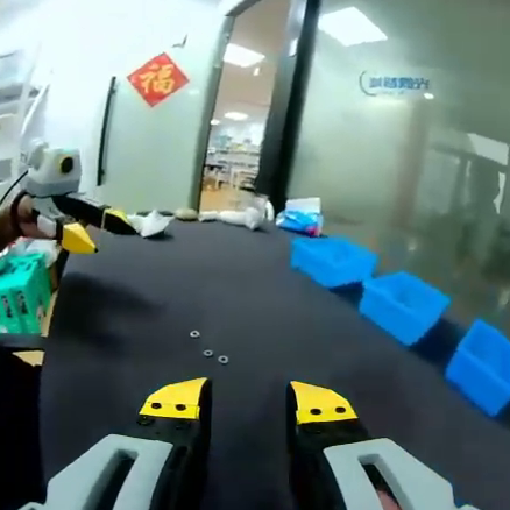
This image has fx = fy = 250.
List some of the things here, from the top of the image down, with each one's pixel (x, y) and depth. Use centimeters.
- blue plastic package: [310, 224], 70.1 cm
- white crumpled tissue: [154, 224], 49.6 cm
- blue plastic bin: [332, 262], 40.3 cm
- blue plastic bin: [404, 305], 29.1 cm

